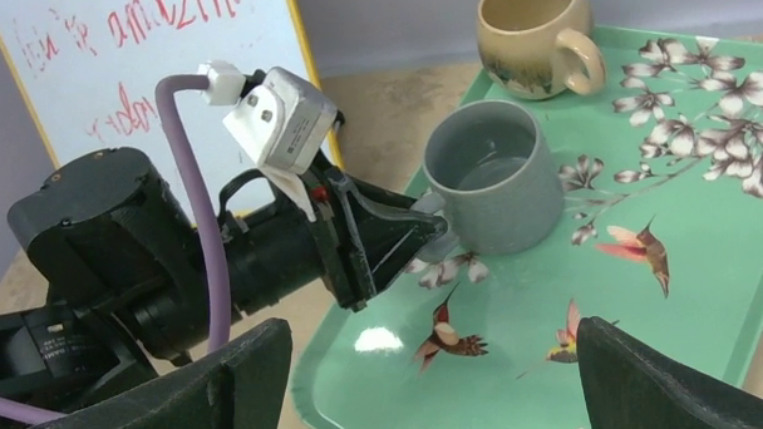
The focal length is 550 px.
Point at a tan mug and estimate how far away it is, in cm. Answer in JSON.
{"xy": [541, 57], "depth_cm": 45.1}
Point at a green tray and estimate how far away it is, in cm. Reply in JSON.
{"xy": [689, 151], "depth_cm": 44.2}
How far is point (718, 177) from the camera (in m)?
0.423
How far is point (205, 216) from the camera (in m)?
0.266
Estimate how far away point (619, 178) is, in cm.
45.0
